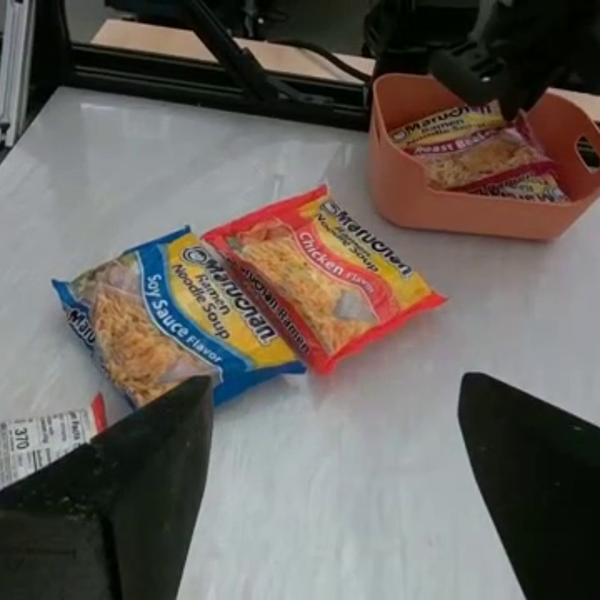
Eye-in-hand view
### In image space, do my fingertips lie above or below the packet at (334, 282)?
In the image, the fingertips are below the packet at (334, 282).

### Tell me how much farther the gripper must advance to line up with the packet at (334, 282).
Around 10 in to go.

